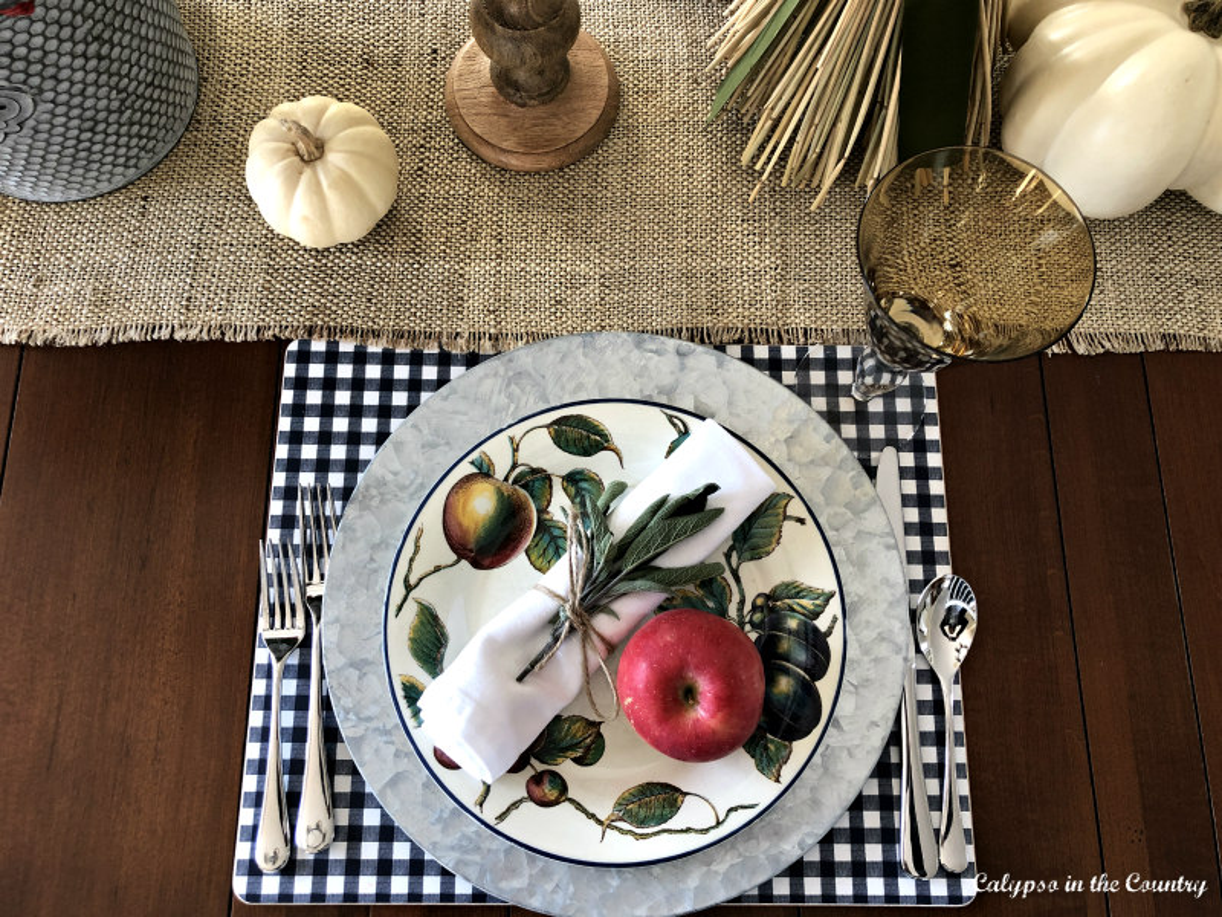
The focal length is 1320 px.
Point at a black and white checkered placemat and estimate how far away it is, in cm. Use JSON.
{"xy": [368, 836], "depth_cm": 74.1}
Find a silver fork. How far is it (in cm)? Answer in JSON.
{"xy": [315, 748], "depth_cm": 73.7}
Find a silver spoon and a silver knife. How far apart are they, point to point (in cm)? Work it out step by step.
Silver spoon: at (944, 662), depth ≈ 76.3 cm
Silver knife: at (908, 709), depth ≈ 74.7 cm
Offset across the image ≈ 3.5 cm
Depth offset = 76.3 - 74.7 = 1.6 cm
Total distance = √(offset across the image² + depth offset²) = √(3.5² + 1.6²) = 3.8 cm
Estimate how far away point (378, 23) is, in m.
0.886
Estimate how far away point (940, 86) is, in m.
0.816
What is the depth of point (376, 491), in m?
0.736
